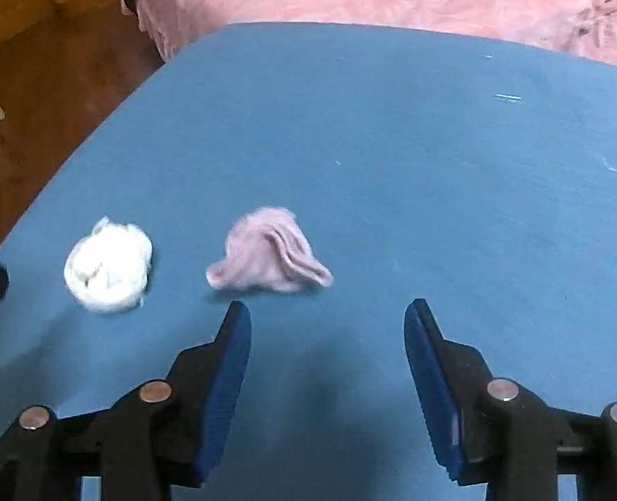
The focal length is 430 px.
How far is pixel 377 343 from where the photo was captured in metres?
0.212

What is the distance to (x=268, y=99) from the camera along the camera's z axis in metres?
0.356

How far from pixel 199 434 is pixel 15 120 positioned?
207.6 centimetres

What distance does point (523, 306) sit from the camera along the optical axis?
207 mm

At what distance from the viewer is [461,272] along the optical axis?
227mm

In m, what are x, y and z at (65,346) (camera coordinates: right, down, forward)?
(-0.156, 0.066, 0.236)

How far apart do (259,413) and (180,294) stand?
90 mm

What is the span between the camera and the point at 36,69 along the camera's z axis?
1883mm

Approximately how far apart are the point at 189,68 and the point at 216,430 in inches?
16.92

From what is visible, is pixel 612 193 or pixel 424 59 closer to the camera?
pixel 612 193

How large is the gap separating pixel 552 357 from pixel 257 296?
16.4 cm

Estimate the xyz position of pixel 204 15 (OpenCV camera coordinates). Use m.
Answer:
(-0.207, -0.447, 0.711)

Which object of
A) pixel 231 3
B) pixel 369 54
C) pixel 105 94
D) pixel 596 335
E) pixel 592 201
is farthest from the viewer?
pixel 105 94

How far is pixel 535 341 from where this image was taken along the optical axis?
195 millimetres

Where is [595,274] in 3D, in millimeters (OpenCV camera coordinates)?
(166, 19, 207)

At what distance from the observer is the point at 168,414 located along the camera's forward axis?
0.248 feet

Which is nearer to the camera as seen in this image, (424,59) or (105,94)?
(424,59)

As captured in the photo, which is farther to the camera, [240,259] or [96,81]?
[96,81]

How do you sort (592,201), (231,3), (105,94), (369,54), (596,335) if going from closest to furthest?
(596,335)
(592,201)
(369,54)
(231,3)
(105,94)

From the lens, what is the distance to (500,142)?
27.9cm

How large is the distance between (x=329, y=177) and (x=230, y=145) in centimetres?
9.1

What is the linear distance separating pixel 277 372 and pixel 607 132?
302mm

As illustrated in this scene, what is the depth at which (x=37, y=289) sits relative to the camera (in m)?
0.268
